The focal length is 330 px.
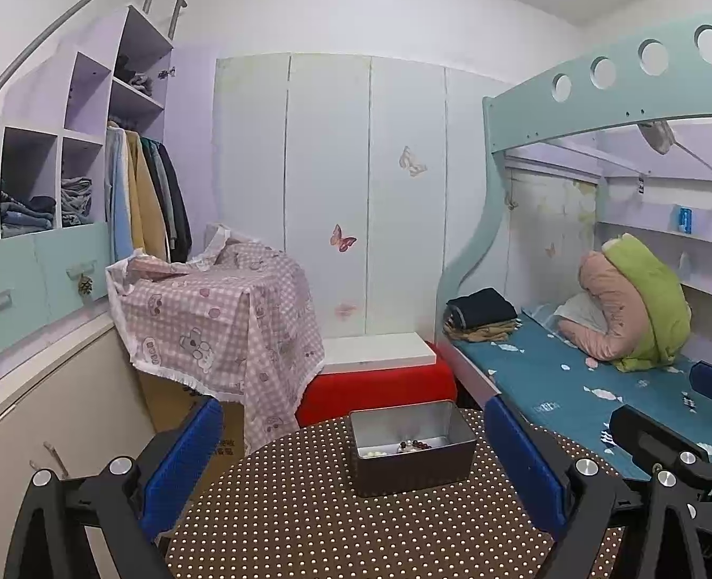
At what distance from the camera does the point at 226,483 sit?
342 millimetres

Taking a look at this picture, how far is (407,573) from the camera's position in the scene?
0.740 ft

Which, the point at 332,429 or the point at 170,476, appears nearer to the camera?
the point at 170,476

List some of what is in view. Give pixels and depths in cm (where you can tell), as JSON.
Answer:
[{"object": "bunk bed", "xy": [593, 386], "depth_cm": 98.8}, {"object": "round table", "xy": [354, 562], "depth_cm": 24.2}, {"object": "dark reddish bead string", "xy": [415, 445]}, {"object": "red stool", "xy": [381, 386], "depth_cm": 137.1}]

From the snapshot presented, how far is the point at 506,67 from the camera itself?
57.60 inches

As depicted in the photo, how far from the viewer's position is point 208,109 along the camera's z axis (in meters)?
1.289

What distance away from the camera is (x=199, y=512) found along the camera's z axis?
0.289 meters

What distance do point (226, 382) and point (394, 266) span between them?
1.068m

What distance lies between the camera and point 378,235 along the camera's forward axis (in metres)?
1.611

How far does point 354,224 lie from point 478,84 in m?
1.068

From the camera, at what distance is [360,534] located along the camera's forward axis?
0.912ft

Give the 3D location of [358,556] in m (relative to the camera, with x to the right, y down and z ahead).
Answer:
(0.002, 0.265, 0.249)

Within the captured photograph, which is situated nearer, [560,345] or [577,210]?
[560,345]

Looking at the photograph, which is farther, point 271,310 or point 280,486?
point 271,310

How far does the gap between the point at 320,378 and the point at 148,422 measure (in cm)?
72.7

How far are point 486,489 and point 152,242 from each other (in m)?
1.226

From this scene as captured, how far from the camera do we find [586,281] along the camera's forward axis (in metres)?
1.366

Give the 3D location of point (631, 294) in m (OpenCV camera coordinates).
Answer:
(1.210, 0.003, 1.073)
